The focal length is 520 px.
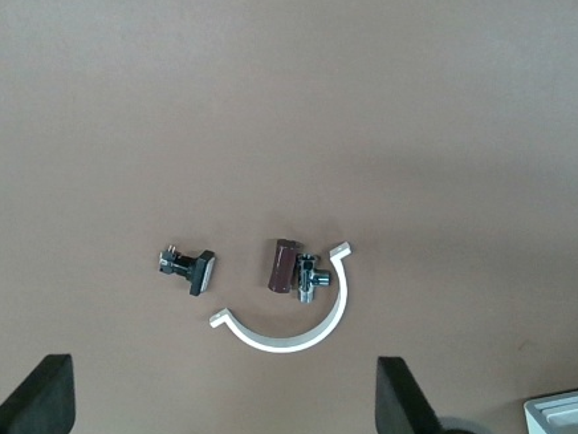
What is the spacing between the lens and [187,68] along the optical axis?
1.911 feet

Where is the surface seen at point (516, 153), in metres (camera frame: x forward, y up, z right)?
(0.621, 0.076, 0.268)

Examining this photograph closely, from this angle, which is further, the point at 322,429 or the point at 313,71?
the point at 322,429

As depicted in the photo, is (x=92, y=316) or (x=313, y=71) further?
(x=92, y=316)

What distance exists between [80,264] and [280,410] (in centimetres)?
32.8

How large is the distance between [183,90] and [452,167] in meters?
0.332

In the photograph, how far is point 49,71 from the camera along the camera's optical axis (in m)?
0.577

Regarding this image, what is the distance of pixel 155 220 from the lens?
2.065 ft

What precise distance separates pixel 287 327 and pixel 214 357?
0.105m

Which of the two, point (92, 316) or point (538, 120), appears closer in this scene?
point (538, 120)

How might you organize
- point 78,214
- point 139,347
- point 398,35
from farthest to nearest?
point 139,347, point 78,214, point 398,35

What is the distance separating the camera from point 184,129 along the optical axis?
60.1cm

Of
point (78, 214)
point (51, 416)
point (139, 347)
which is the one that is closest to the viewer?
point (51, 416)

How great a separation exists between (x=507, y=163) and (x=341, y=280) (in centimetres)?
24.1

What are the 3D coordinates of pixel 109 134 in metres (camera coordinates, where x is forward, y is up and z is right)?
(0.599, 0.099, -0.216)

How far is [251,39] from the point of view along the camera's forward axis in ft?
1.891

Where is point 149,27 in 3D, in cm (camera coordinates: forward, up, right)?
(56.9, 21.7, -16.0)

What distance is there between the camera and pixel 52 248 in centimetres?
63.4

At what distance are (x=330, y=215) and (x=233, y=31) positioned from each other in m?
0.246

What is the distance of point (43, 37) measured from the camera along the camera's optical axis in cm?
56.7

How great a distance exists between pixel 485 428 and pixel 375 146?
0.415m

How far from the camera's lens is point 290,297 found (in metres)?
0.661

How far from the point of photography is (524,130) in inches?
24.18
